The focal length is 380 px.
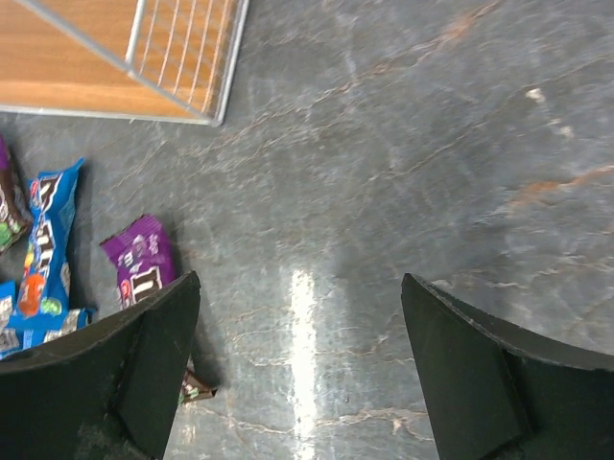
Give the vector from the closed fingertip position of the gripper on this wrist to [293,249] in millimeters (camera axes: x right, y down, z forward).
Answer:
(-6, -9, 81)

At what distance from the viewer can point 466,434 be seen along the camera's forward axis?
0.09 metres

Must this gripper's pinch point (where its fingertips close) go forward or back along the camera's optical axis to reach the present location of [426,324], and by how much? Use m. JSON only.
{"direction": "back", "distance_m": 0.029}

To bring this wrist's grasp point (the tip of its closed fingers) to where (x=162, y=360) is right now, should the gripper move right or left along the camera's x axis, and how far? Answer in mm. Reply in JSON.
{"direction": "left", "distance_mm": 41}

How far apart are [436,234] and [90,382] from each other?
0.564 feet

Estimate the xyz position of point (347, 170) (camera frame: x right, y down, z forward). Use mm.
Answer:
(25, -36, 221)

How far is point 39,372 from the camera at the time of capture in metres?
0.06

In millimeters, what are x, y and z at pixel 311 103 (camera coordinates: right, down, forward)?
(4, -79, 234)

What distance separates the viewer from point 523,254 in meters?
0.18

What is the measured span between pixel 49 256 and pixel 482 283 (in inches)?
11.55

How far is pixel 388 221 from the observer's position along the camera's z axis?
0.690 ft

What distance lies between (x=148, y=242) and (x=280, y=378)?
0.403ft

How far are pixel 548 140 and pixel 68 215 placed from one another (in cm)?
32.5

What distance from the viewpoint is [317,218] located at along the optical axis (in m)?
0.23

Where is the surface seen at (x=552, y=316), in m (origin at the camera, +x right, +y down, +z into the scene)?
(0.118, 0.041, 0.178)

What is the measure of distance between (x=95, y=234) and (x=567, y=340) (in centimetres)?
31.4

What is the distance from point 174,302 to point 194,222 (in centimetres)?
14.4

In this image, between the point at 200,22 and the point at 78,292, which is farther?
the point at 78,292

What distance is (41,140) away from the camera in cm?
32.5

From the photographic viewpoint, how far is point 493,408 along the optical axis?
7.8cm

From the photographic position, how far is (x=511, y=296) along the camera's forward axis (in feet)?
0.61

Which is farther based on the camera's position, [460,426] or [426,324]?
[426,324]

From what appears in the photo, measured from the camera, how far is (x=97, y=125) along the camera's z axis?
0.30 m

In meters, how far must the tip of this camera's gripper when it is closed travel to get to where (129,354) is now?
0.07

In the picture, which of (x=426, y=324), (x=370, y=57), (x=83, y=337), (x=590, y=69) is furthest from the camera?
(x=370, y=57)

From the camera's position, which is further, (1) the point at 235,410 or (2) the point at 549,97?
(1) the point at 235,410

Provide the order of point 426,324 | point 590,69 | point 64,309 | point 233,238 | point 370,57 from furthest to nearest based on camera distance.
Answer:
point 64,309
point 233,238
point 370,57
point 590,69
point 426,324
